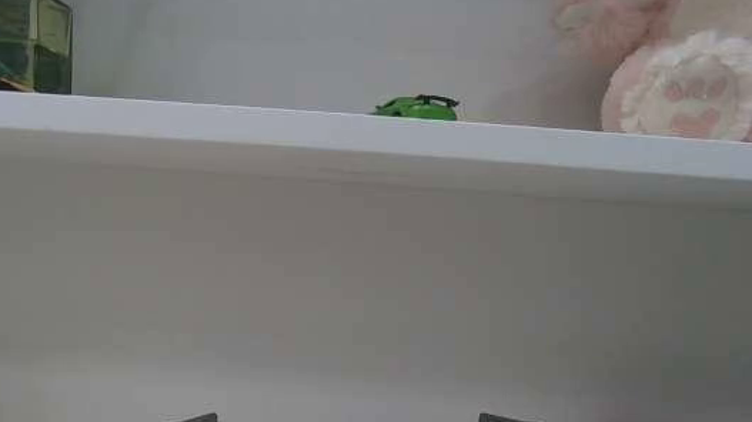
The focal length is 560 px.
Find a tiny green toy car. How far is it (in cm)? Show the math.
Position in the image: (424, 106)
Edge pixels: (386, 103), (454, 109)
Size in the image = sqrt((454 - 386)**2 + (109 - 103)**2) = 68 px
Actual size ~ 4.2 cm
Depth = focal length * actual size / size in the image = 560 * 4.2 / 68 = 34.6 cm
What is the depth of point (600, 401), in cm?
53.6
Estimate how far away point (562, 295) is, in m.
0.52
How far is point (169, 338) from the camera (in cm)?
53.7
